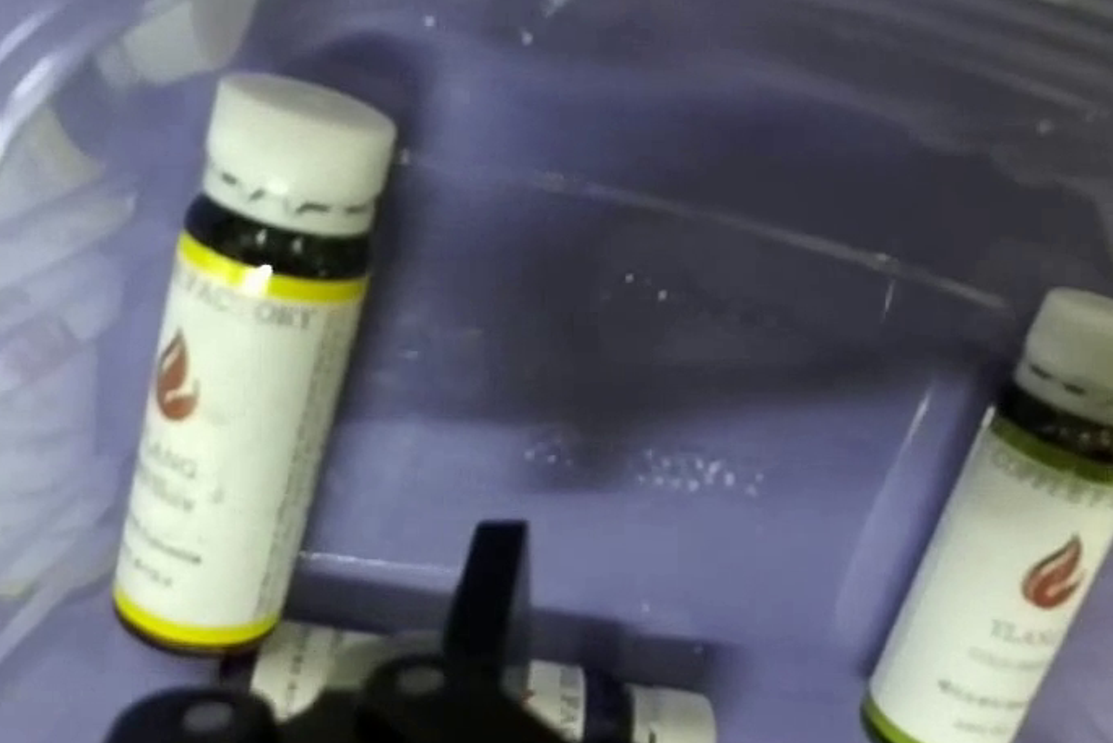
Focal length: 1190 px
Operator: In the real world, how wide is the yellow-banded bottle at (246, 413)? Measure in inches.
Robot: 1.0
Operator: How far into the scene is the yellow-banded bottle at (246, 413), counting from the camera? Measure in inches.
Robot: 6.2
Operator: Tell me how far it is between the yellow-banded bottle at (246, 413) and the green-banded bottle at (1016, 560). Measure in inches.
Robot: 4.4
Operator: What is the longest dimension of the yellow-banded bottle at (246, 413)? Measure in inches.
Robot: 3.2
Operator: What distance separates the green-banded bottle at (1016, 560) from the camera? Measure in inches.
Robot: 6.9
